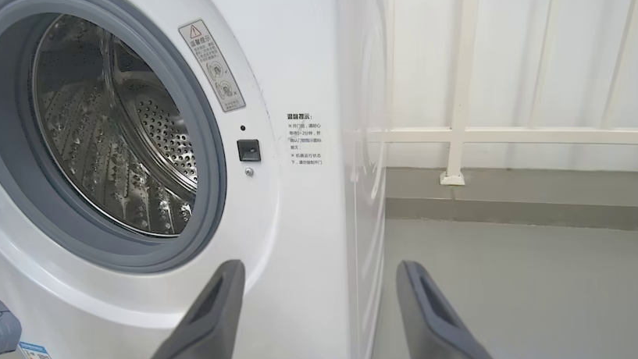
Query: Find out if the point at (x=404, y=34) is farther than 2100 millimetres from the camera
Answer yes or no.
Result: no
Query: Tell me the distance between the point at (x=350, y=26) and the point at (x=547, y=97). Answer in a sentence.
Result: The vector from the point at (x=350, y=26) to the point at (x=547, y=97) has a length of 927 millimetres.
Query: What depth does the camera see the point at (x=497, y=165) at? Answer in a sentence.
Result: In camera coordinates, the point at (x=497, y=165) has a depth of 1224 millimetres.
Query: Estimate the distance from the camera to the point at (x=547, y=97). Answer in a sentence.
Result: From where the picture was taken, the point at (x=547, y=97) is about 1050 millimetres away.
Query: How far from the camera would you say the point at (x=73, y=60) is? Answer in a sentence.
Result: In this image, the depth of the point at (x=73, y=60) is roughly 636 millimetres.
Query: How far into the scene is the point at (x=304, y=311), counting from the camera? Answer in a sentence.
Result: From where the picture was taken, the point at (x=304, y=311) is about 409 millimetres away.
